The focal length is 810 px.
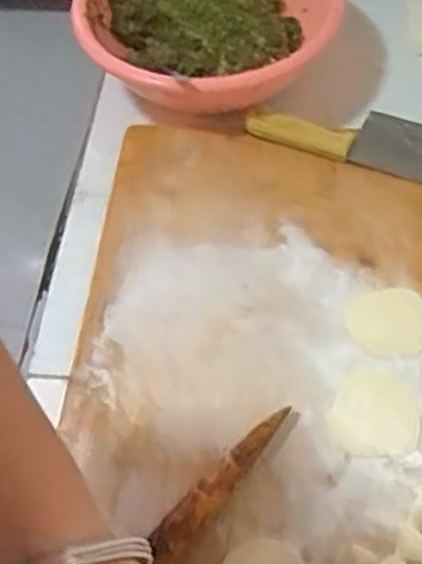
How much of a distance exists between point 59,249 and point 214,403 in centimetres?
26.2

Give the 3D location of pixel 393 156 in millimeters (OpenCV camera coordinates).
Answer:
(186, -128, 812)

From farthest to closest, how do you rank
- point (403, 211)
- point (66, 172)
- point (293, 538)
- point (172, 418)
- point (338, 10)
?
point (66, 172) → point (338, 10) → point (403, 211) → point (172, 418) → point (293, 538)

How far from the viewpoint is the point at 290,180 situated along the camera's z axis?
2.653 feet

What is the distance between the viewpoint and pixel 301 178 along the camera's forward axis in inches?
31.86

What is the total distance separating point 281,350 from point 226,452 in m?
0.109

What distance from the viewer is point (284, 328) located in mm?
704

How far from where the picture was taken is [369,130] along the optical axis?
821 millimetres

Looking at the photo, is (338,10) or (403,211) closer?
(403,211)

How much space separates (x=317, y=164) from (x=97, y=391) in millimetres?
324

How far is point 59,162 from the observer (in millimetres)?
2256

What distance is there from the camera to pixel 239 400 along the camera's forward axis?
670 mm

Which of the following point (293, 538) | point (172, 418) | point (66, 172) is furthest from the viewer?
point (66, 172)

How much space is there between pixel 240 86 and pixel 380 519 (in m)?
0.441

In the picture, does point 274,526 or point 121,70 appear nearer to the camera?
point 274,526

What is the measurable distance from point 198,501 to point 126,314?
204 mm

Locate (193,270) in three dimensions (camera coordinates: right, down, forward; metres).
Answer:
(-0.016, -0.011, 0.755)

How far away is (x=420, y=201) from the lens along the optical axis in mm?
784

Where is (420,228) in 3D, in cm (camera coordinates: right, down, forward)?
(19.6, -5.0, 74.9)

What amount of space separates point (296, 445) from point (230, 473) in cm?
6.2

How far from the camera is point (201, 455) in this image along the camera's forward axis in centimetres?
62.9

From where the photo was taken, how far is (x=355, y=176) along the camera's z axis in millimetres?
810

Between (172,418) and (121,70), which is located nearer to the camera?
(172,418)
